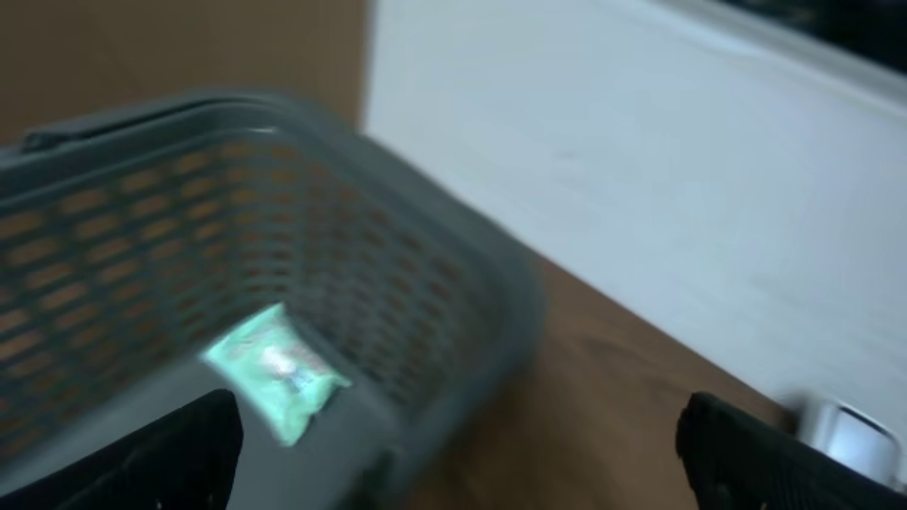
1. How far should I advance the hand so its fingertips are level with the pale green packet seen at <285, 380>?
around 30 centimetres
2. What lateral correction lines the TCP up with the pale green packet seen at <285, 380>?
18 centimetres to the left
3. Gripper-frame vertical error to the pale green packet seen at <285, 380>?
25 centimetres down
